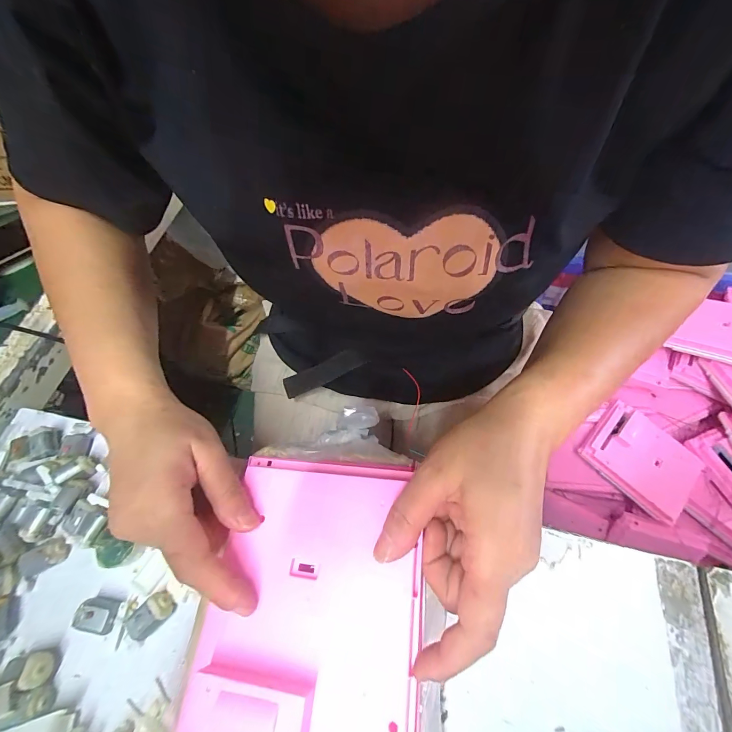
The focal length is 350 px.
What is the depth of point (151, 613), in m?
0.245
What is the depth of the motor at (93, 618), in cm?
25.4
